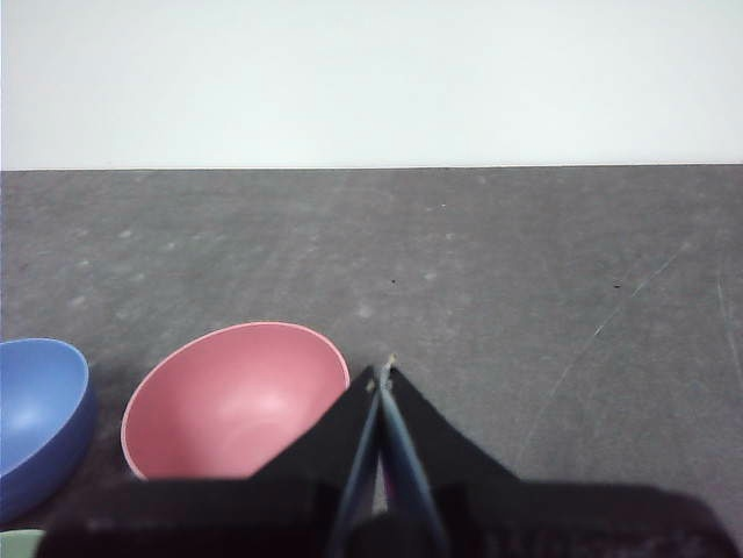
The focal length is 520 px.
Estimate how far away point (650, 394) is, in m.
0.418
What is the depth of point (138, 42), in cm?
75.2
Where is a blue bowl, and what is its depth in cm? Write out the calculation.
Position in the image: (48, 400)
Edges: (48, 340), (48, 495)
Size in pixels = 495 - 340 = 155 px
Physical size ≈ 11.9 cm
Distance from the camera = focal length * physical size / size in pixels = 520 * 11.9 / 155 = 39.9 cm
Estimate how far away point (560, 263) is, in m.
0.571
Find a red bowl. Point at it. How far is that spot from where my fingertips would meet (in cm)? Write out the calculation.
Where the fingertips would meet: pixel (380, 378), depth ≈ 13.4 cm
Red bowl: pixel (217, 409), depth ≈ 41.0 cm
Forward = object depth - fingertip depth = 41.0 - 13.4 = 27.6 cm
Right of the fingertips ≈ -12.7 cm
Down from the fingertips ≈ 7.8 cm
Distance = sqrt(forward^2 + right^2 + down^2) = sqrt(27.6^2 + (-12.7)^2 + 7.8^2) = 31.4 cm
